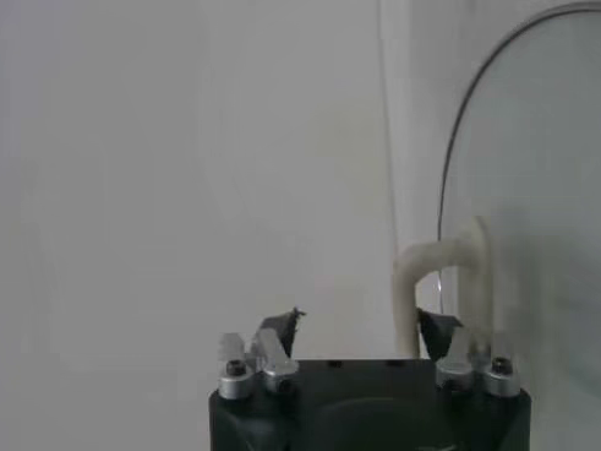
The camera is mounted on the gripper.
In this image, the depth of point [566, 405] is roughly 17.0 cm.
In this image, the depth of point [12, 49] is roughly 53.6 cm.
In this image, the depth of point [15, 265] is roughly 56.3 cm.
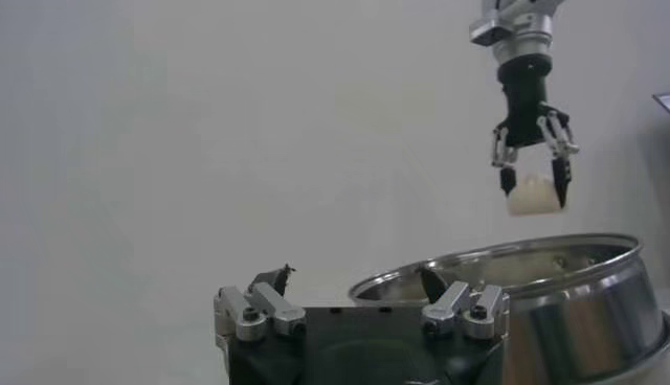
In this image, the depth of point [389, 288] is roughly 46.1 cm.
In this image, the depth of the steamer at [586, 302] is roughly 24.3 cm.
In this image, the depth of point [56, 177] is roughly 63.6 cm.
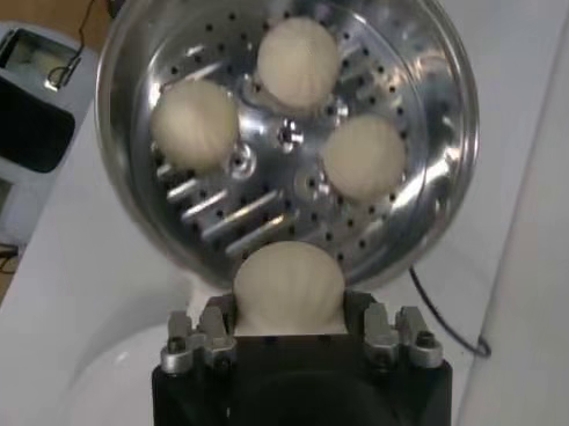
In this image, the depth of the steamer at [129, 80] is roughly 31.9 cm.
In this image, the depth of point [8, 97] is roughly 84.2 cm.
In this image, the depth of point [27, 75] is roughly 102.0 cm.
